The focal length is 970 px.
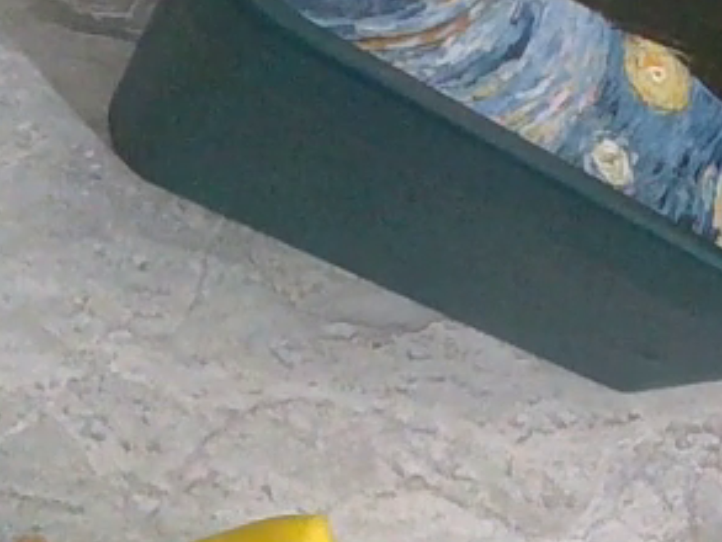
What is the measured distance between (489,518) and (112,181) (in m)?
0.092

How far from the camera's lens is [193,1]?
112mm

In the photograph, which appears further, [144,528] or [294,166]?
[144,528]

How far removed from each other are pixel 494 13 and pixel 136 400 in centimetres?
8.8

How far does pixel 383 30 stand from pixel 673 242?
4.6 cm

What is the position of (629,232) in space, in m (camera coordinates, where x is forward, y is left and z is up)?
(0.122, -0.035, 0.005)

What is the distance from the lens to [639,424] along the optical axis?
0.664 feet

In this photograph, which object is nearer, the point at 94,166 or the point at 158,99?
the point at 158,99

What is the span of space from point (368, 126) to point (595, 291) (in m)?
0.050

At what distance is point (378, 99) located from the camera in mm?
112

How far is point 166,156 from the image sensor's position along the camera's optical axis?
0.515 feet

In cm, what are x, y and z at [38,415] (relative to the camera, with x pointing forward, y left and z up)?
(15.8, 4.9, -2.2)

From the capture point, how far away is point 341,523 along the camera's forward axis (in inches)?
6.82

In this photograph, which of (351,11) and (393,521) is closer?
(351,11)

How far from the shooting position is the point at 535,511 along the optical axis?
0.620ft

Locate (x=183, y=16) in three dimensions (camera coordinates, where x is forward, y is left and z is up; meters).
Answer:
(0.118, 0.021, 0.031)

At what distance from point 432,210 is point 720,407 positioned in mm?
109

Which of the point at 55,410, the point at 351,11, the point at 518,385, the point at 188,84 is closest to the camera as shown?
the point at 351,11

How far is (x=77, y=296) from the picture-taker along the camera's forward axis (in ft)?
0.536

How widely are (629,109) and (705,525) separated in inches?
4.71

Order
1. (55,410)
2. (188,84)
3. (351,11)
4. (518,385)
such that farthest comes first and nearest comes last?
1. (518,385)
2. (55,410)
3. (188,84)
4. (351,11)

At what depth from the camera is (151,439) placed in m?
0.164

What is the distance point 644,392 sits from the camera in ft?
0.671
